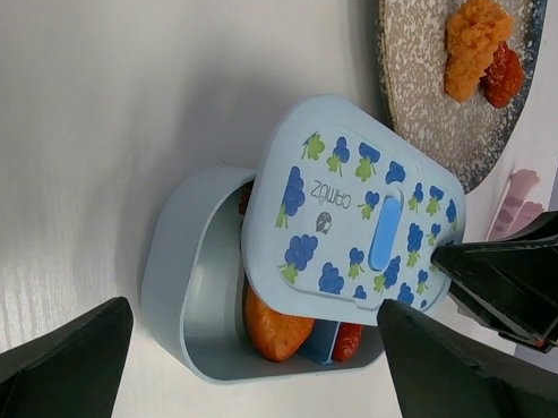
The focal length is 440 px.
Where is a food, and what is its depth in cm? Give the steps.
Position in the image: (481, 25)
Edges: (447, 32), (492, 61)
Apparent size = sqrt((492 - 447)^2 + (61 - 32)^2) = 54 px
Physical size: about 3.9 cm
Depth = focal length * physical size / apparent size = 440 * 3.9 / 54 = 31.8 cm
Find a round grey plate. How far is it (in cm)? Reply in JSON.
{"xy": [466, 135], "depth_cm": 38.8}
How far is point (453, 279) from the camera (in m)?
0.281
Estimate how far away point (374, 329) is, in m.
0.315
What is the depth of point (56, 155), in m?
0.172
